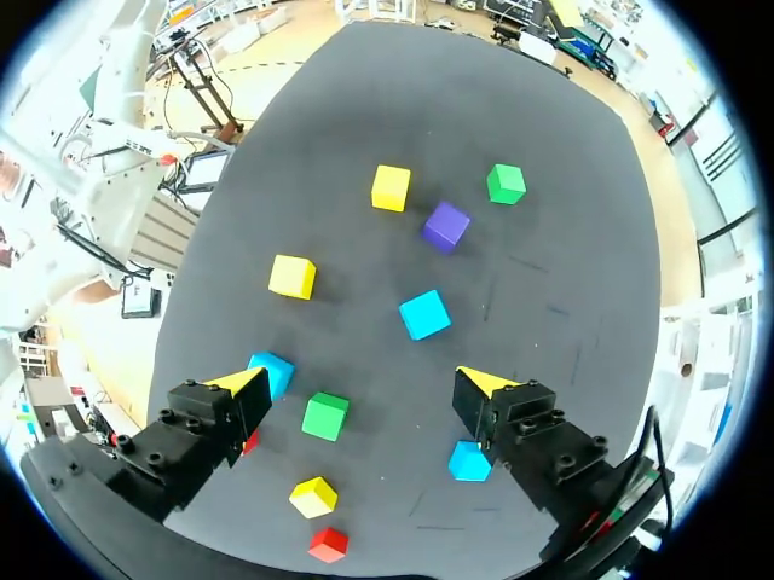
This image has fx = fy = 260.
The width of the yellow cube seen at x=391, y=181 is 3.0 cm.
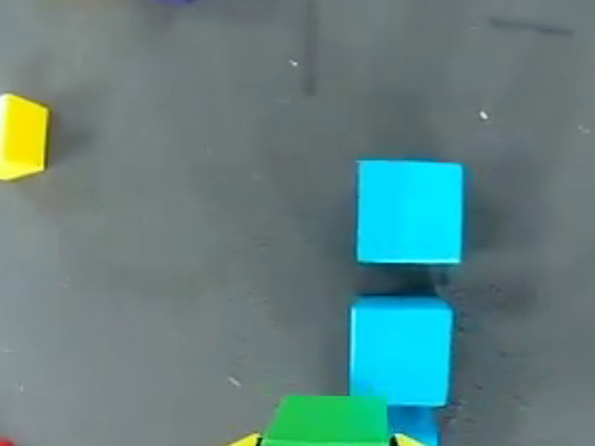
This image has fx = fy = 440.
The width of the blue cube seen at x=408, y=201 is 3.0 cm.
